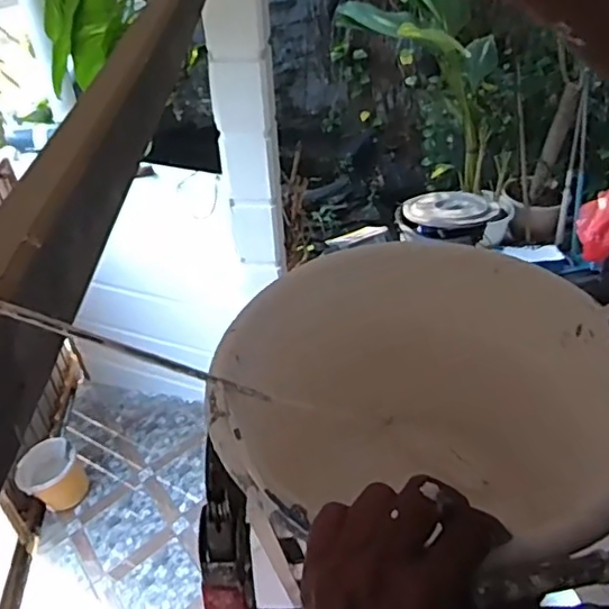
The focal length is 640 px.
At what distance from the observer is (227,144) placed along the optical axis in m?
2.278

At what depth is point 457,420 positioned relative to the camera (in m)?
0.574

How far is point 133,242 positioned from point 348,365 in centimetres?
235.6

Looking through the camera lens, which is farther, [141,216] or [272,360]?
[141,216]

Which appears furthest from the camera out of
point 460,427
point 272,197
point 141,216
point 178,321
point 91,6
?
point 178,321

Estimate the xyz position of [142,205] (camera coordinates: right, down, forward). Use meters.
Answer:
(-0.666, -0.409, 2.610)

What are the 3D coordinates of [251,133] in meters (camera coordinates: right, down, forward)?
(-0.190, -0.611, 2.255)

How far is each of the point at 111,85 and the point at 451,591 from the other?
0.736 meters

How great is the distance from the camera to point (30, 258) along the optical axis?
1.735 feet

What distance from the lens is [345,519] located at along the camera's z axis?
329 millimetres

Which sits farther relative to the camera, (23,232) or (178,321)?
(178,321)

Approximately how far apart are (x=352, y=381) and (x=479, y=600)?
297 millimetres

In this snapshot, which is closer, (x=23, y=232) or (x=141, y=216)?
(x=23, y=232)

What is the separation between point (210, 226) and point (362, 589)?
2.223 m

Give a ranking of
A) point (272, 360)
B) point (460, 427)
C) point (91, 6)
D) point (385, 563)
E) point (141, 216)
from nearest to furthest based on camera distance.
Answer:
point (385, 563), point (272, 360), point (460, 427), point (91, 6), point (141, 216)

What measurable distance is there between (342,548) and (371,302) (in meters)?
0.286

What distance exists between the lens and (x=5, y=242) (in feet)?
1.733

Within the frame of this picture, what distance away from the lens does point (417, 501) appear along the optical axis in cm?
31.6

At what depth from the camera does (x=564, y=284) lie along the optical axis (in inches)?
19.44

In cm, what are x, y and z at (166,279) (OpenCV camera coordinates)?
(-61.1, -11.3, 283.2)

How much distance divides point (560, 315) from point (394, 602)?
0.968 ft

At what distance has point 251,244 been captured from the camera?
248.0cm

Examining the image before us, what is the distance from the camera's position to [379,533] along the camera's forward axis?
0.314m
